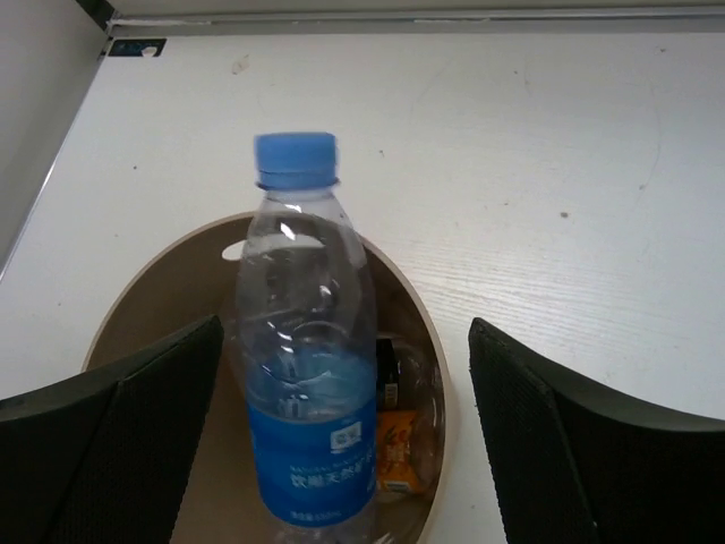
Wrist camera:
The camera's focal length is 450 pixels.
how much further is point 417,243 than the bin at 170,300 from the cam -> 20.5 centimetres
Along the viewing direction, how far away is the blue-capped bottle at 306,374? -> 18.7 centimetres
Looking at this photo, what's the depth of point 404,153? -> 49.7 centimetres
Report the depth value at point 400,19. -> 56.1 centimetres
Depth check: which is nearer the camera, point 33,127 or point 316,374? -> point 316,374
Estimate depth: point 210,287. -> 27.0 centimetres
how far away is point 600,475 from the camera in this shot -> 6.5 centimetres
